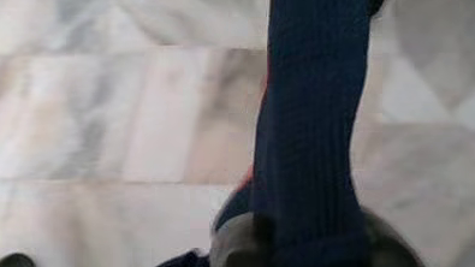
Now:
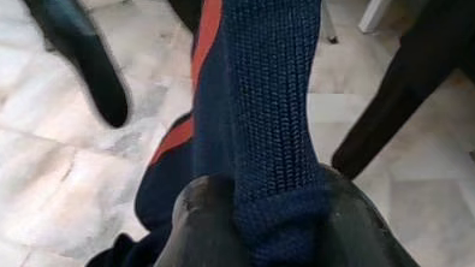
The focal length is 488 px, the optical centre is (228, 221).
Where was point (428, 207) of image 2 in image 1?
[440, 19]
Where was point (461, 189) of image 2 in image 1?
out of view
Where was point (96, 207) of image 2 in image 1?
[70, 117]
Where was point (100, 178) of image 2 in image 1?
[64, 84]
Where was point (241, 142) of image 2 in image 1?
on the gripper
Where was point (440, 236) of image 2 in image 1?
[460, 48]
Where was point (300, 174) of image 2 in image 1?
on the gripper
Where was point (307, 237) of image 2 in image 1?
on the gripper
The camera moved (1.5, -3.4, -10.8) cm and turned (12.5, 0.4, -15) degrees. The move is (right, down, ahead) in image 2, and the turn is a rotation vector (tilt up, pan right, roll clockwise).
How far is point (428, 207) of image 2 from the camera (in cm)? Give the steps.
In image 1: (440, 19)
Lens distortion: small
Corrected for the turn = (440, 19) rotated by (-12.5, -0.4, 15) degrees = (455, 191)
Disparity in x = 455 - 428 = 27 px
Pixels from centre = 455 - 228 = 227 px
Depth = (focal length * move right - pixels from centre * move ahead) / disparity = (488 * 1.5 - 227 * (-10.8)) / 27 = (732 - (-2451.6)) / 27 = 3183.6 / 27 = 117.9 cm
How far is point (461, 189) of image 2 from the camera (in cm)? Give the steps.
In image 1: out of view, so can't triangulate
Depth: about 125.6 cm
